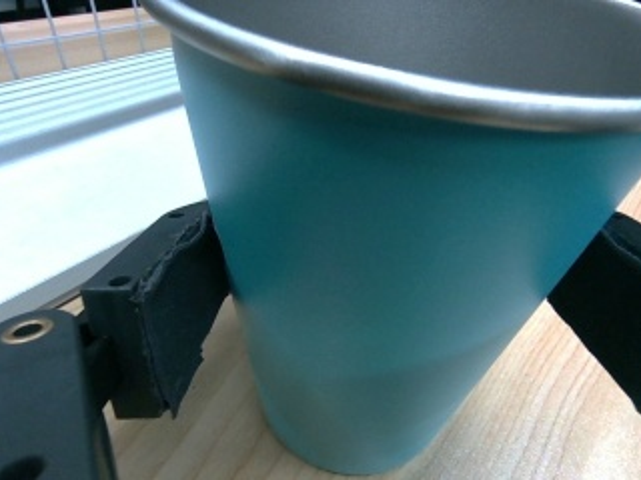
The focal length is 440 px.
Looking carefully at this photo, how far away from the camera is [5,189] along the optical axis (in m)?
0.181

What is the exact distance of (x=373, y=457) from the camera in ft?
0.323

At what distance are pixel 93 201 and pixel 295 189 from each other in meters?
0.155

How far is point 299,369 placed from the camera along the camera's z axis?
82mm

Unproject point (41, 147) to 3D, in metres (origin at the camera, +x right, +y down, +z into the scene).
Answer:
(-0.122, -0.041, 0.201)

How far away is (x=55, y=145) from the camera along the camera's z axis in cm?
20.4

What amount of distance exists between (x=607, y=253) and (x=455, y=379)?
3.8cm

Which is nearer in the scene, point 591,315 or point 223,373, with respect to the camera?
point 591,315

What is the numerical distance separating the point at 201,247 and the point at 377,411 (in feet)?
0.154

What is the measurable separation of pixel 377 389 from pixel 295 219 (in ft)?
0.127

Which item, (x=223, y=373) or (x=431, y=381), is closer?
(x=431, y=381)

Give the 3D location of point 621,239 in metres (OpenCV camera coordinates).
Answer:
(0.058, 0.000, 0.078)

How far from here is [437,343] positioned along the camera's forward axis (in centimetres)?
6.8

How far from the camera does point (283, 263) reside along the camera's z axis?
0.065 m

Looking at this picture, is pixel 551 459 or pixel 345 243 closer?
pixel 345 243

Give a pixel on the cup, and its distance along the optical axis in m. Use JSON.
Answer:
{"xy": [415, 261], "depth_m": 0.055}

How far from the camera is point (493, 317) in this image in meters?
0.066

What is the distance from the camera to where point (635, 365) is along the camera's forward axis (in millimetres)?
74
